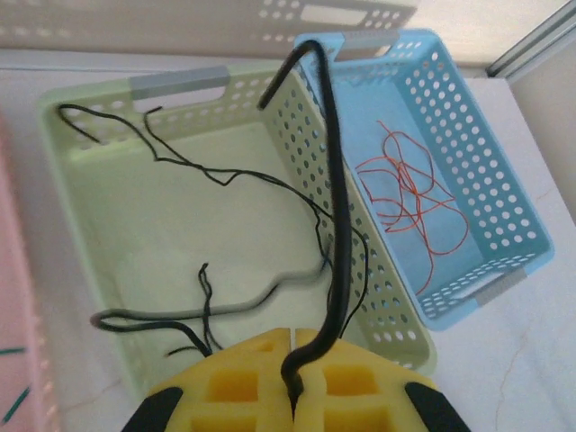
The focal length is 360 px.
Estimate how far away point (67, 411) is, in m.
0.249
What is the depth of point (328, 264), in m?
0.356
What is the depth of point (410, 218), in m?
0.416
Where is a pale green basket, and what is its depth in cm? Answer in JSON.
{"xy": [147, 220], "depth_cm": 30.7}
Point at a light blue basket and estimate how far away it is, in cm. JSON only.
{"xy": [410, 87], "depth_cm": 45.2}
